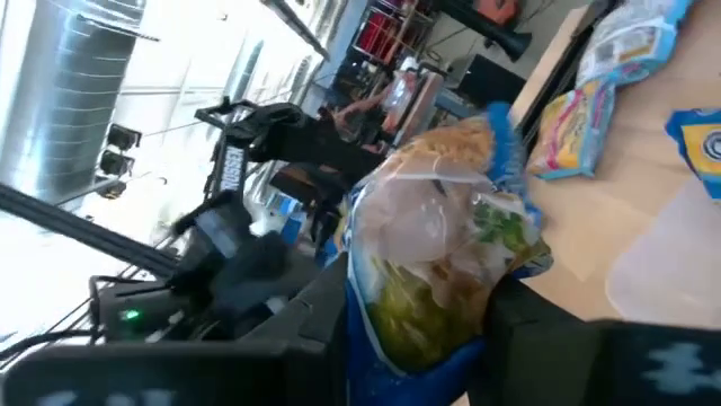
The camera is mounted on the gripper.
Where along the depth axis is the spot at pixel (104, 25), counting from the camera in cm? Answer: 217.8 cm
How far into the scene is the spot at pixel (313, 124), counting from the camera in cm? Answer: 56.7 cm
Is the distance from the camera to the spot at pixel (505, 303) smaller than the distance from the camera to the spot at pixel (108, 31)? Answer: yes
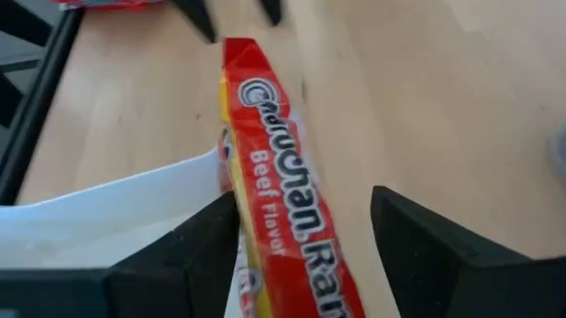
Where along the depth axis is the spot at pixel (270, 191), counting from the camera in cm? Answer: 8.8 cm
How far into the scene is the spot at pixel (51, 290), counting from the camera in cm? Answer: 3.4 cm
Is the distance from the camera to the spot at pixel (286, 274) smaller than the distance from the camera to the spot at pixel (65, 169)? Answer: yes
